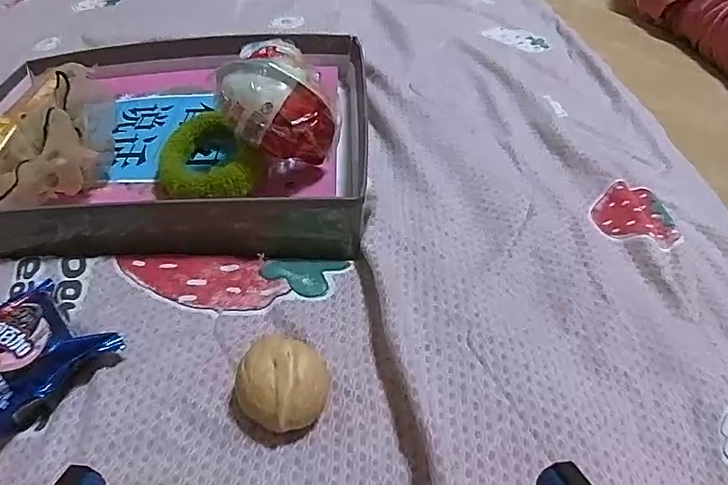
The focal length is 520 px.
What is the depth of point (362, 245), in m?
0.248
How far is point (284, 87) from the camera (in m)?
0.244
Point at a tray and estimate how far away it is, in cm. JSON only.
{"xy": [129, 230], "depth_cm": 24.5}
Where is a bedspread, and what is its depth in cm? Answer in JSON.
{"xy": [497, 319], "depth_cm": 21.5}
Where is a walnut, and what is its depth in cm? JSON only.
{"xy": [281, 381], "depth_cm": 16.8}
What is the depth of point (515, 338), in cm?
20.8
